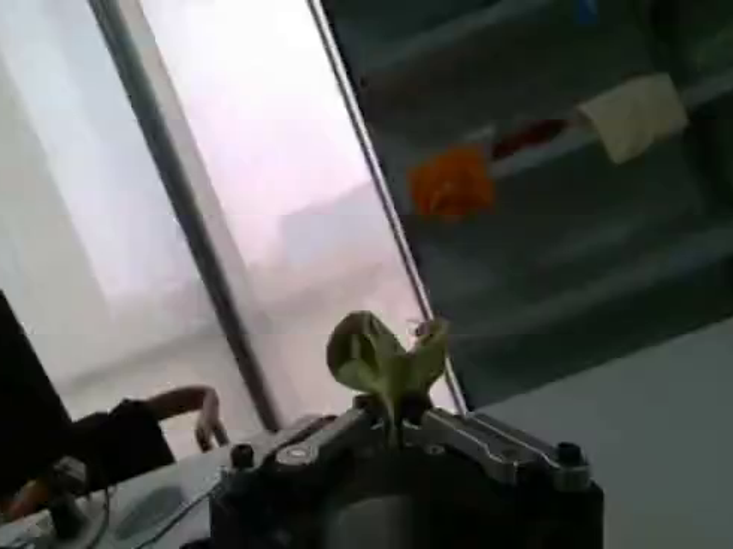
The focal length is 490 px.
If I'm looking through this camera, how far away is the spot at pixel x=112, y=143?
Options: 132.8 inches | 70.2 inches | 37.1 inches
70.2 inches
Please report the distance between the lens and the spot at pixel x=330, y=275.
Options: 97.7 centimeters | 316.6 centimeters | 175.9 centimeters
175.9 centimeters
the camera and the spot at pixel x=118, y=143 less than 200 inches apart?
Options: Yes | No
Yes
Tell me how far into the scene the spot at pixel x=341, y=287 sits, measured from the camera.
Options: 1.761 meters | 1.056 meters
1.761 meters
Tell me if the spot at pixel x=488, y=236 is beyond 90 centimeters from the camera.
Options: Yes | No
Yes
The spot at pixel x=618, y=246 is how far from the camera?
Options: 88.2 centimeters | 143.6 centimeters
143.6 centimeters
